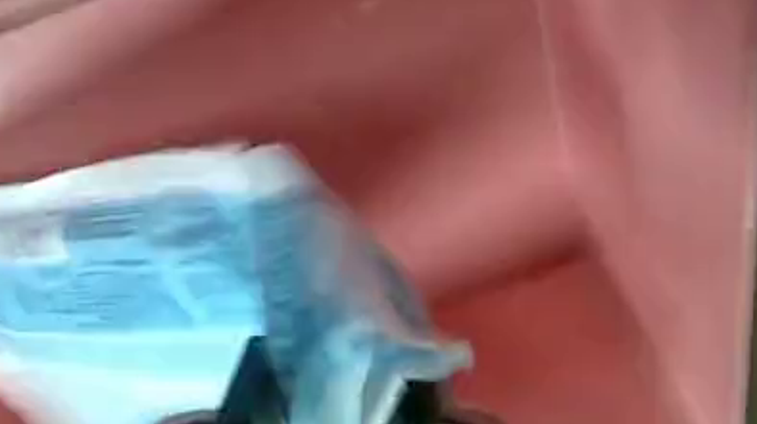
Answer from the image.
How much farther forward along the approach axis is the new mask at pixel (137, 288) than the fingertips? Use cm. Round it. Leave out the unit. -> 4
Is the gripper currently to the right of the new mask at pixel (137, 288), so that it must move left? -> Yep
